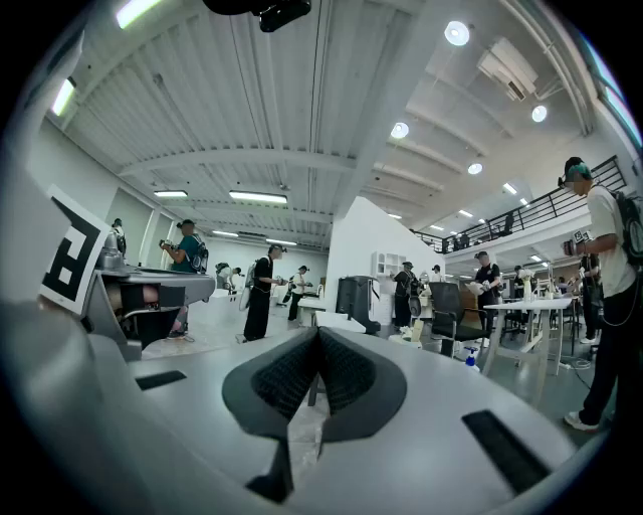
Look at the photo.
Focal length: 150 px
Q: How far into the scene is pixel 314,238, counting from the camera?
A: 200.3 in
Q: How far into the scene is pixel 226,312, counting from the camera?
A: 106.9 in
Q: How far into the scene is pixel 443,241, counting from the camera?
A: 225.1 in
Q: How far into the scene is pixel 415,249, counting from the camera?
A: 158.0 in
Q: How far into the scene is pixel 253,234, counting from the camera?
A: 199.1 in
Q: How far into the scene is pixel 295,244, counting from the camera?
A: 207.1 in
